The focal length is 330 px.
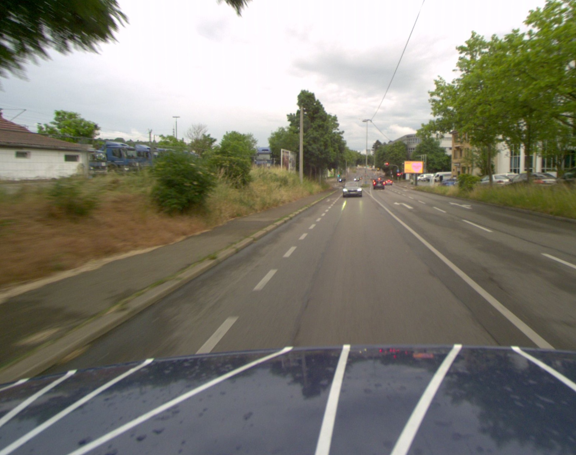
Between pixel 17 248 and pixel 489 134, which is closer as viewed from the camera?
pixel 17 248

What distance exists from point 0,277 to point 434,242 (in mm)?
8274

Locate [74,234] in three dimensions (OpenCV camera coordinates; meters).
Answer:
(-4.13, 0.06, 7.55)

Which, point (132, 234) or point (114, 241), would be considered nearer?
point (114, 241)

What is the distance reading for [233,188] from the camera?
16515 millimetres

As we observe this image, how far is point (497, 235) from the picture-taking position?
29.9 ft

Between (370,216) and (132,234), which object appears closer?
(132,234)

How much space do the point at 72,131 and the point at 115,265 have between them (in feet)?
119

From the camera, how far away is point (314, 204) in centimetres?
2098

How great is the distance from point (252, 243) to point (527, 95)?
10149 mm

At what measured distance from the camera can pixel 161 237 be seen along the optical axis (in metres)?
8.69

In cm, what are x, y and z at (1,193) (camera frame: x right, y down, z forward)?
(-603, -84, 835)

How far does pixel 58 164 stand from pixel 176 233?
21.6 metres

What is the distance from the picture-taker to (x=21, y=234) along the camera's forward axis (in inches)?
268

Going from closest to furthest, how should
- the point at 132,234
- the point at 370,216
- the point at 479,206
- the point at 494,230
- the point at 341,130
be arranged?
the point at 132,234 → the point at 494,230 → the point at 370,216 → the point at 479,206 → the point at 341,130

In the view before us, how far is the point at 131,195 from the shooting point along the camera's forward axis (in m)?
12.0

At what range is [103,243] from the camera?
7.57 meters

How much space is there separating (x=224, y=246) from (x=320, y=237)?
2792 mm

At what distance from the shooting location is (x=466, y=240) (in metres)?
8.30

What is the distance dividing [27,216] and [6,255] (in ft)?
6.19

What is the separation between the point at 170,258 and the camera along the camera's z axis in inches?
300

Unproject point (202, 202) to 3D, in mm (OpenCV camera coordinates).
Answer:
(-2548, -858, 10923)

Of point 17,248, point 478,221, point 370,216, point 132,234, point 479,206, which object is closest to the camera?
point 17,248
